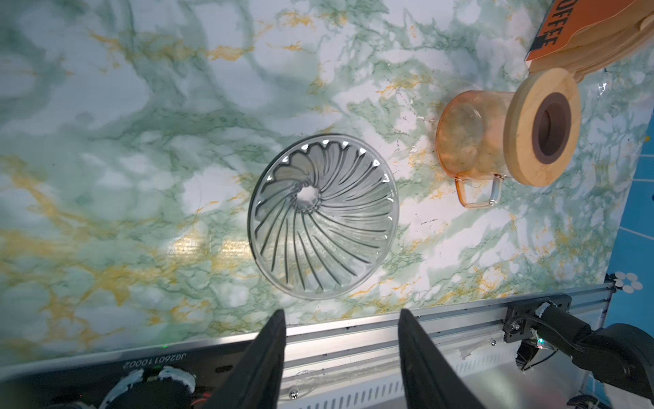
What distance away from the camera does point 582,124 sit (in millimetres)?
413

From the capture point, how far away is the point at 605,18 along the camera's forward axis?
10.25 inches

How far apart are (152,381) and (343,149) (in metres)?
0.253

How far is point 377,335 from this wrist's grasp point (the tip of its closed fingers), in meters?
0.253

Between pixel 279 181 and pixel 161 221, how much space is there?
101 mm

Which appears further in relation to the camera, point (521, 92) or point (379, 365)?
point (379, 365)

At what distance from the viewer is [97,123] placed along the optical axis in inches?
6.53

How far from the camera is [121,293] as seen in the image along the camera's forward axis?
0.617ft

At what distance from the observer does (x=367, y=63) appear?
237 mm

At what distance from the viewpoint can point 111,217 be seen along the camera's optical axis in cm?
17.8

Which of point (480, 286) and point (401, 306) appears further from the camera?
point (480, 286)

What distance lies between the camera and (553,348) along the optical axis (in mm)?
428

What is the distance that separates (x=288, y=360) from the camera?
0.258m

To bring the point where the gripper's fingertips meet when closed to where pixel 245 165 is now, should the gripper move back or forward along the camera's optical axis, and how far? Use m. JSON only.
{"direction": "forward", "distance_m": 0.114}

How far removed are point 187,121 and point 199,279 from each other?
13.1 centimetres

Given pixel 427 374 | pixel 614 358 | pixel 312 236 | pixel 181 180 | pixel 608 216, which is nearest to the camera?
pixel 427 374

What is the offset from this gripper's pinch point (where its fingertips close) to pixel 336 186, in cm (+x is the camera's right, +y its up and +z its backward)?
(-0.4, 5.4, -15.2)

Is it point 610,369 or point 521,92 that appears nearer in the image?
point 521,92

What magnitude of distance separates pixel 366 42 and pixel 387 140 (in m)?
0.096

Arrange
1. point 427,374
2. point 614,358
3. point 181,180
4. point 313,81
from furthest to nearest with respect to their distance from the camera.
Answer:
1. point 614,358
2. point 313,81
3. point 181,180
4. point 427,374

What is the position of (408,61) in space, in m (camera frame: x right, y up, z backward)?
(0.074, 0.133, -0.255)

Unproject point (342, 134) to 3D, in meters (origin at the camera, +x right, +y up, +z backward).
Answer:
(0.001, 0.054, -0.239)

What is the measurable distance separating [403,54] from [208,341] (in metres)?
0.339

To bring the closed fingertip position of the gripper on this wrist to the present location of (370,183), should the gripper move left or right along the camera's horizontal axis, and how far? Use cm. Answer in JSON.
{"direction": "right", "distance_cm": 3.5}

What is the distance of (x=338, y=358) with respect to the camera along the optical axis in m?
0.286

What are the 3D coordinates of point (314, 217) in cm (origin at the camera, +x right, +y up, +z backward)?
(-2.8, -2.7, -24.2)

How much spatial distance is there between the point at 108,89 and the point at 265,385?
0.699ft
